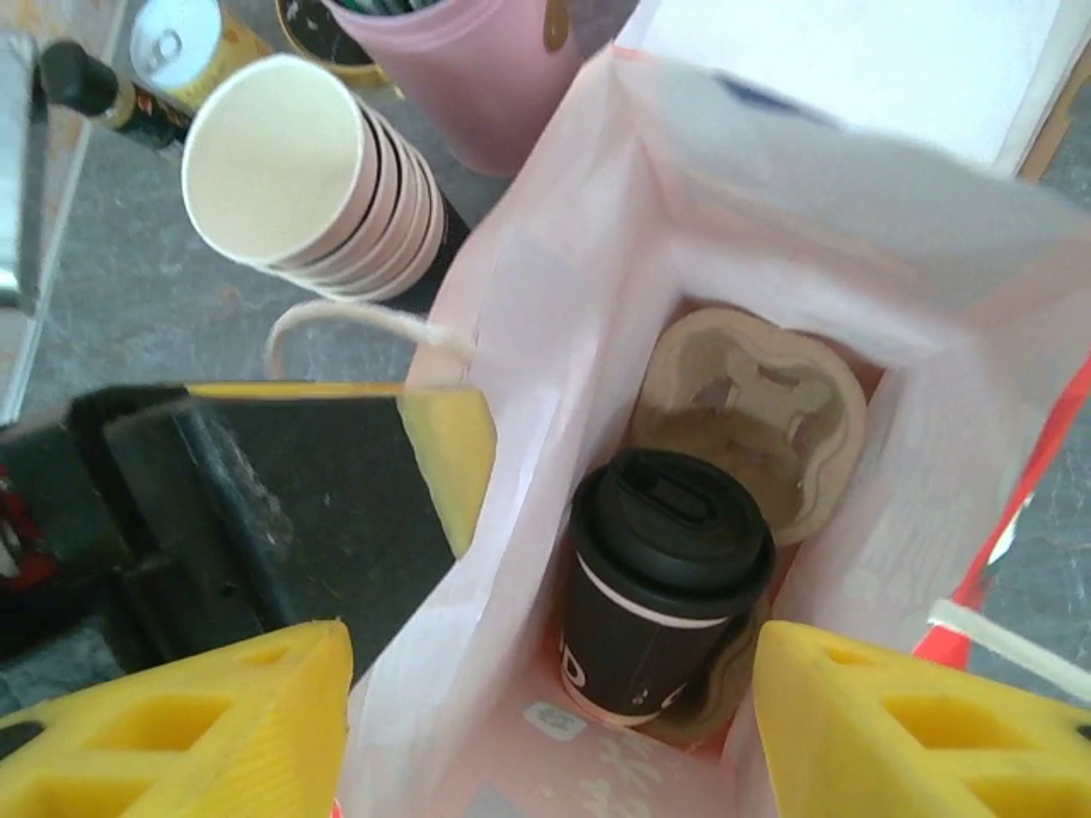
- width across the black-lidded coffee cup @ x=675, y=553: 0.080m
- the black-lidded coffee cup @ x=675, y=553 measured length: 0.125m
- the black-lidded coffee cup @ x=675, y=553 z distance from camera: 0.258m
